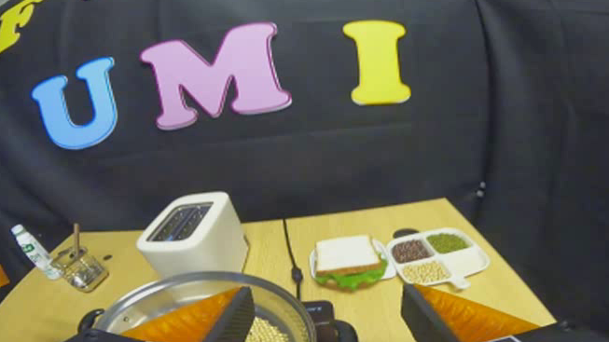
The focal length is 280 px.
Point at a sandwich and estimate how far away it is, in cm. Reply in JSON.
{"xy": [348, 267], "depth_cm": 38.7}
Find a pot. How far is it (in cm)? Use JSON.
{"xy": [183, 288], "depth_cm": 32.5}
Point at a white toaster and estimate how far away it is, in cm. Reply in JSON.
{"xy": [191, 241], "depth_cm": 35.7}
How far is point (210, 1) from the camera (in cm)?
47.9
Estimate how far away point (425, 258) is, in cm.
42.8
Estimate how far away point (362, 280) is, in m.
0.384
